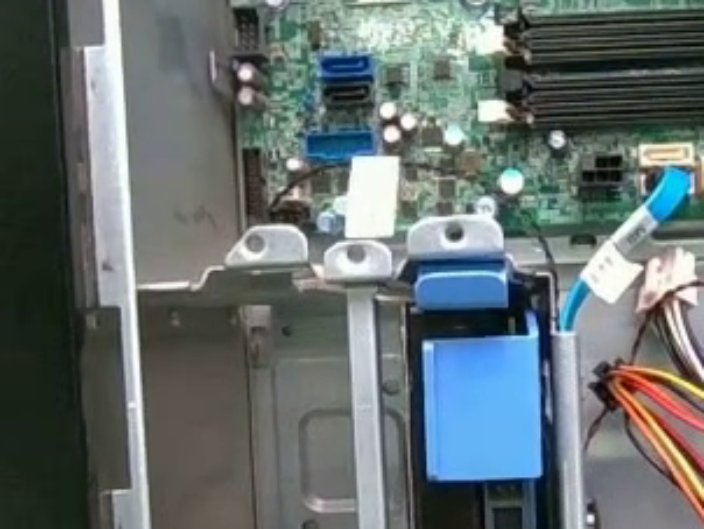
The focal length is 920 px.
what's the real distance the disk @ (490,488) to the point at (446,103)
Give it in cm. 17.0 cm
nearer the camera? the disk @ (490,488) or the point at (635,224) the disk @ (490,488)
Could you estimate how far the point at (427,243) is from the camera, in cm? 16.6 cm
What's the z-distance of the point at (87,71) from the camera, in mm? 168 mm
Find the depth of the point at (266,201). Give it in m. 0.316 m
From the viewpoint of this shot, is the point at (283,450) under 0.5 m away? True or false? true
